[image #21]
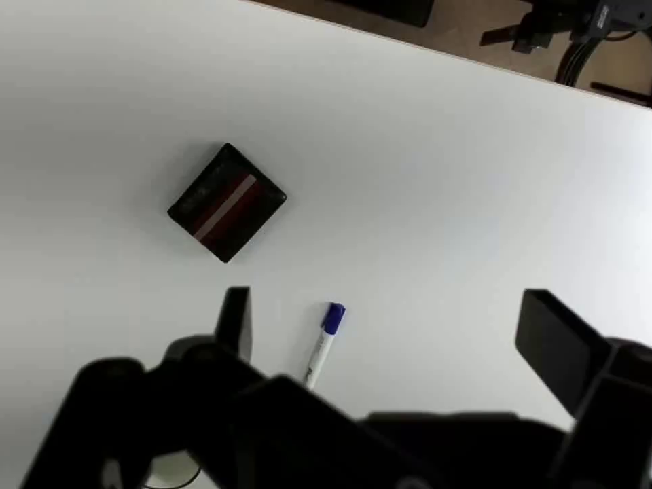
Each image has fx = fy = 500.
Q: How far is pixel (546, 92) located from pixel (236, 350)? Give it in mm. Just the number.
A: 543
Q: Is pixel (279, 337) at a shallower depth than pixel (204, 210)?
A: nope
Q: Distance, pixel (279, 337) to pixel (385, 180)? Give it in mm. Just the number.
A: 235
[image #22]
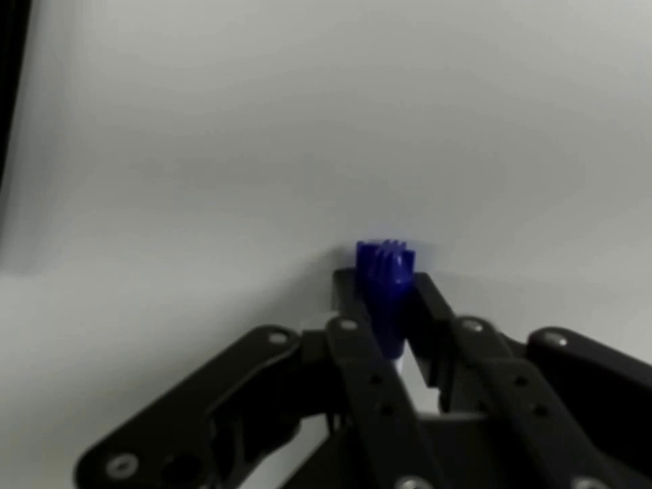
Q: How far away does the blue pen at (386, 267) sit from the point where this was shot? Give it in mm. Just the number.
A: 156
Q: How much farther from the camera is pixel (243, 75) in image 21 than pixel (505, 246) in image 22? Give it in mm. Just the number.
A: 345
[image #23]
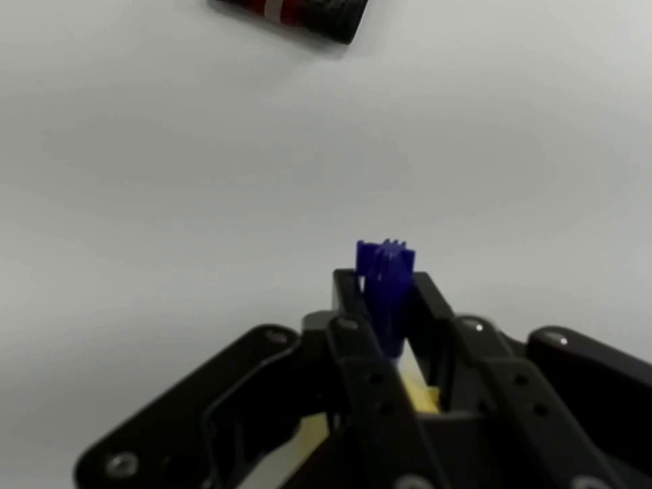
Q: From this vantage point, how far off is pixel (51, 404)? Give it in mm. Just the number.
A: 295
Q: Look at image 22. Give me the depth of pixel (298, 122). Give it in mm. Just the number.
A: 156
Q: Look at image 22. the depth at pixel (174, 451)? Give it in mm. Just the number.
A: 84
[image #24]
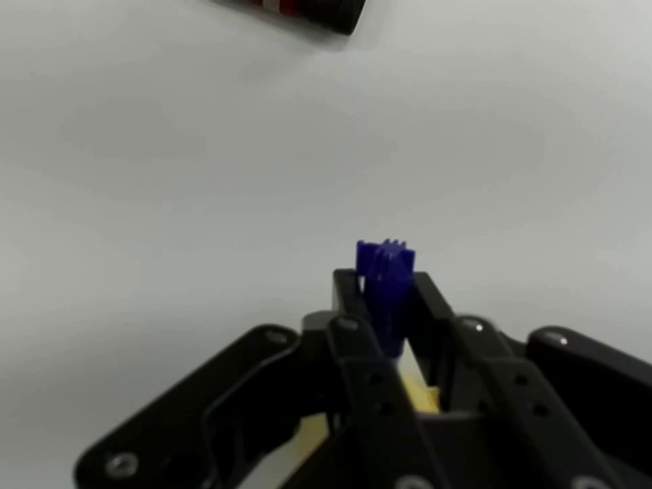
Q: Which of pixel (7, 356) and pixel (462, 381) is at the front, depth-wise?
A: pixel (462, 381)
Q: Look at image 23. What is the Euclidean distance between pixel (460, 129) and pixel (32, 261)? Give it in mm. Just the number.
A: 267
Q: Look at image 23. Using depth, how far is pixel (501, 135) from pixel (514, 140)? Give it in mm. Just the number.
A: 8
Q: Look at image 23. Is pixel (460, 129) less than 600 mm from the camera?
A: yep
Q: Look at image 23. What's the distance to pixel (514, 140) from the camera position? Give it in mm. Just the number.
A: 305
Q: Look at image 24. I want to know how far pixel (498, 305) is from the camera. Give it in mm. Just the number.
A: 301
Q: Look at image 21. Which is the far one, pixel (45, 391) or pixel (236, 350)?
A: pixel (45, 391)
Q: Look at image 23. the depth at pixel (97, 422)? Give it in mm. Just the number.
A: 296
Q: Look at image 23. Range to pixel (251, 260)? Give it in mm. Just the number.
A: 297
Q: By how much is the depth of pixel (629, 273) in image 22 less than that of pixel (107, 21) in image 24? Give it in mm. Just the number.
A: 95
